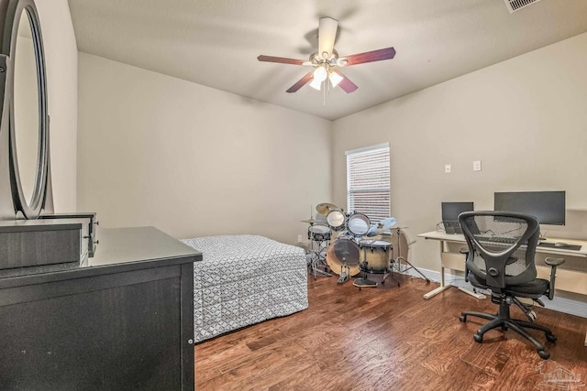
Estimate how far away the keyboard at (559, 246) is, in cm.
216.1
